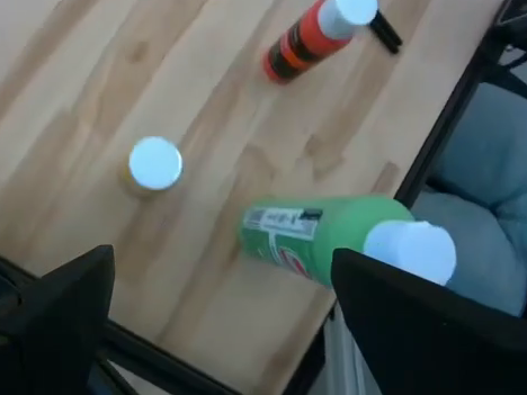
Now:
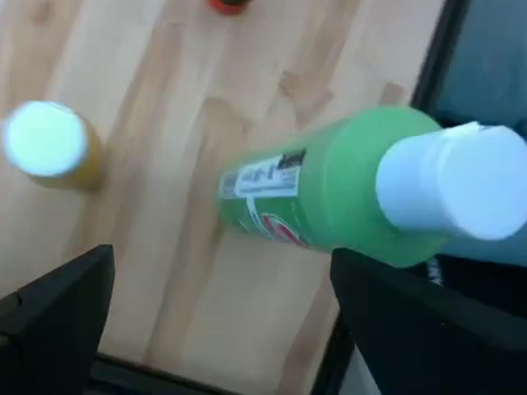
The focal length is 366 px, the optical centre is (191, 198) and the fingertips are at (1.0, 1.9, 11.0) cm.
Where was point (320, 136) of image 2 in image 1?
[333, 204]
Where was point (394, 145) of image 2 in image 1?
[380, 223]
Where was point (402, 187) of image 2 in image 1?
[379, 250]
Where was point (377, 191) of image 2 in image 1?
[364, 250]
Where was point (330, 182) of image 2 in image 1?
[335, 238]
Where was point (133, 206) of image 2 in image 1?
[174, 217]
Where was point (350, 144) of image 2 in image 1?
[353, 217]
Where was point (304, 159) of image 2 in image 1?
[321, 217]
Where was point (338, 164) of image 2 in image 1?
[343, 227]
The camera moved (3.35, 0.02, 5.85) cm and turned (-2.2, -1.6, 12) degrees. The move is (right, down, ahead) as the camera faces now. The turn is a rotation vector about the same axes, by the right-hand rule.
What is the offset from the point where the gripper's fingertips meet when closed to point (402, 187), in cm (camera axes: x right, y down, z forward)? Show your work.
In image 1: (379, 250)
Lens distortion: small
With the camera's turn undone = (379, 250) rotated by (2.2, 1.6, -12) degrees = (397, 195)
Disparity in y = 195 - 187 = 8 px, too small to triangulate
Depth ≈ 9.5 cm
Right of the camera = (x - centre x) · depth / focal length = (402 - 191) · 9.5 / 366 = 5.5 cm
Down from the camera = (y - centre y) · depth / focal length = (187 - 198) · 9.5 / 366 = -0.3 cm
From the fingertips = (right, down, depth) - fingertips = (5.5, -0.3, 9.5) - (1.0, 1.9, 11.0) = (4.5, -2.2, -1.5) cm
If I closed now, would that point be between the fingertips? no
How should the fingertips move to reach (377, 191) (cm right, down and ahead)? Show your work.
In image 1: (364, 250)
Lens distortion: small
With the camera's turn undone = (364, 250) rotated by (2.2, 1.6, -12) degrees = (382, 198)
Disparity in y = 198 - 191 = 7 px, too small to triangulate
Depth ≈ 10.4 cm
Right of the camera = (x - centre x) · depth / focal length = (377 - 191) · 10.4 / 366 = 5.3 cm
Down from the camera = (y - centre y) · depth / focal length = (191 - 198) · 10.4 / 366 = -0.2 cm
From the fingertips = (right, down, depth) - fingertips = (5.3, -0.2, 10.4) - (1.0, 1.9, 11.0) = (4.3, -2.1, -0.6) cm
If I closed now, would that point be between the fingertips? no
